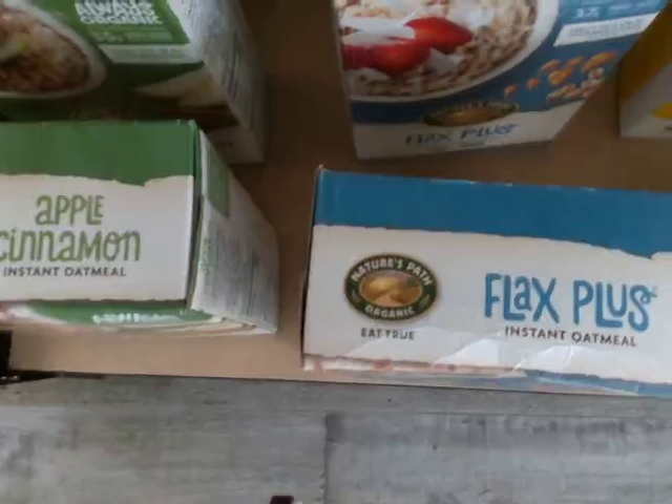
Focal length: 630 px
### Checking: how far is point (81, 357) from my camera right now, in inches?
~16.0 in

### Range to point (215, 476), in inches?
~18.6 in

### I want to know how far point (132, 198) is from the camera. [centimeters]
~20.9 cm

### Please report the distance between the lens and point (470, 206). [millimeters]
~202 mm

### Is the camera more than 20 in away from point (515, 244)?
no

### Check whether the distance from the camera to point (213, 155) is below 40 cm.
yes

